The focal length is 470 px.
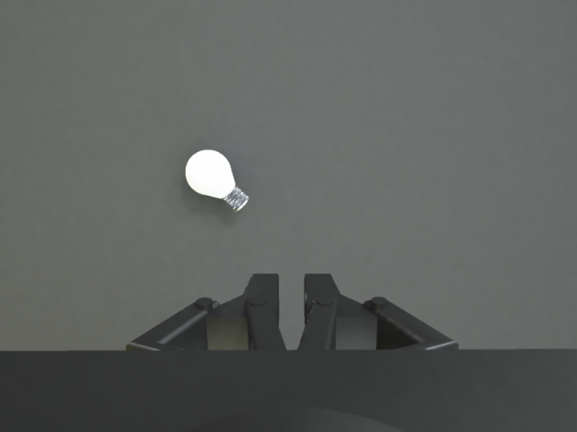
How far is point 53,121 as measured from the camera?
253mm

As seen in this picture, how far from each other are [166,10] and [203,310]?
19.7cm

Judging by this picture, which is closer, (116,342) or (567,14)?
(116,342)

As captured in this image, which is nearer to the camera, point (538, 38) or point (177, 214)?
point (177, 214)

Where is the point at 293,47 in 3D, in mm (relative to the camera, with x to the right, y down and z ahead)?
(3, -101, 283)

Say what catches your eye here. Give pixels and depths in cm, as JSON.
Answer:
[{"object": "bulb", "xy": [214, 178], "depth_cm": 25.7}]

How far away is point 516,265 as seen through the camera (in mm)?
354

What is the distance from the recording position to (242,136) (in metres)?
0.283

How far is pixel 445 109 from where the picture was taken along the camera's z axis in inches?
12.49

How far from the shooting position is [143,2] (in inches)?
10.10

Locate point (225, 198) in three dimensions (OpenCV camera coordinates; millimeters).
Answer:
(-36, -10, 270)

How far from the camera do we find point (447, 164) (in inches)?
12.78

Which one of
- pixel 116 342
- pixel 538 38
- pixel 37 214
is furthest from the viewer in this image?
pixel 538 38

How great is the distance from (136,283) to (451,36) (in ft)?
0.838

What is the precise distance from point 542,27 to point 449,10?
75 mm

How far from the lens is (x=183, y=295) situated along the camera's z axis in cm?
28.8

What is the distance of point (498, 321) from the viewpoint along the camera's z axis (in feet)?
1.175

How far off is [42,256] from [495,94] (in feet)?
1.008
